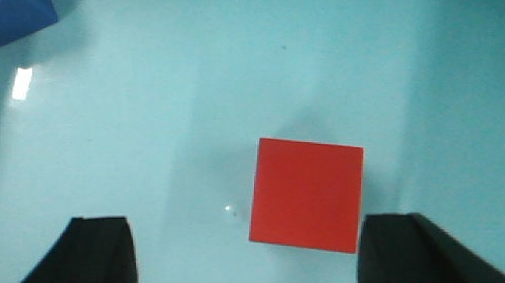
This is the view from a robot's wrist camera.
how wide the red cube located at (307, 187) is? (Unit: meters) 0.035 m
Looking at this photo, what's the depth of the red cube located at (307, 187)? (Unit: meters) 0.168 m
